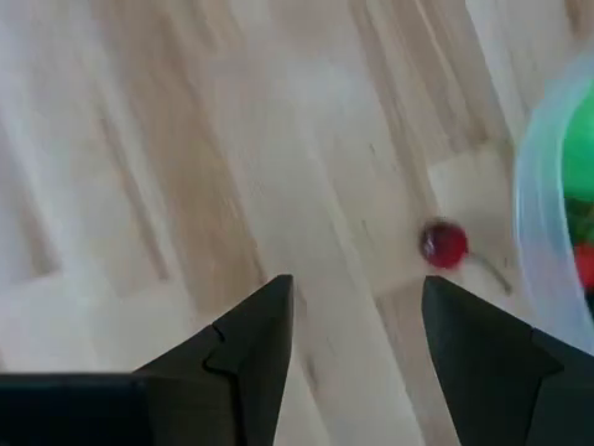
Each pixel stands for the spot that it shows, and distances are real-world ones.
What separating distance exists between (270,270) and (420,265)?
7.1 centimetres

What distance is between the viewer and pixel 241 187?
19.1cm

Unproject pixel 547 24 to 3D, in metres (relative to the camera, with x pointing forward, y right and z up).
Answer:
(0.181, 0.119, 0.095)

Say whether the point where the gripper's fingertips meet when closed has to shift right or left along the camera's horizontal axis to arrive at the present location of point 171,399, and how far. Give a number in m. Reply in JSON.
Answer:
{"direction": "left", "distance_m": 0.031}

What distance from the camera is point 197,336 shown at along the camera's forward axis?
7.1cm

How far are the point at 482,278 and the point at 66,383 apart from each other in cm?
18.6

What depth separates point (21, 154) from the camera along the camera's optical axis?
19.7 centimetres

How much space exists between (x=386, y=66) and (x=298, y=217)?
82mm

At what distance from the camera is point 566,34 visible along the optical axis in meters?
0.18

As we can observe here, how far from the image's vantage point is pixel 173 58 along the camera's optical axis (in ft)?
0.63

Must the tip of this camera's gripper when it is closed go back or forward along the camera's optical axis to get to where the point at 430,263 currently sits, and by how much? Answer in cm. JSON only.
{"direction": "forward", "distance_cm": 7.2}

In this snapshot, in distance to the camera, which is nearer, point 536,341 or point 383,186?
point 536,341

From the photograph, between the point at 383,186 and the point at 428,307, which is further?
the point at 383,186

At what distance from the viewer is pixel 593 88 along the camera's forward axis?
143 millimetres

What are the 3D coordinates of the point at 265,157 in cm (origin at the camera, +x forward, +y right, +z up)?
(19.0, -1.4, 3.0)

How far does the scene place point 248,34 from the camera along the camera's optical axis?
189mm

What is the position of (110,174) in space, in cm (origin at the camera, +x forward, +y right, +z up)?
(19.4, -8.7, 2.3)

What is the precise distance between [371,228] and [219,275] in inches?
2.97

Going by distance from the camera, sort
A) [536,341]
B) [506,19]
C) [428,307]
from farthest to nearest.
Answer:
1. [506,19]
2. [428,307]
3. [536,341]

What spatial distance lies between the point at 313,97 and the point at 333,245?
70mm

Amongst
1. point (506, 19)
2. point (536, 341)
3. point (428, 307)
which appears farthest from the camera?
point (506, 19)

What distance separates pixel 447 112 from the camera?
0.605ft

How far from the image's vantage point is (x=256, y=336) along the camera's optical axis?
0.07m

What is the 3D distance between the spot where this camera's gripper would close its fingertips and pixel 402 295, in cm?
8.8

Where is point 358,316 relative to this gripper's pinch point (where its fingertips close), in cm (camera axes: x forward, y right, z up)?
(8.2, 1.0, -2.5)

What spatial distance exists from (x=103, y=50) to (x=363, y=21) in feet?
0.40

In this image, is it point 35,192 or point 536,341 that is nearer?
point 536,341
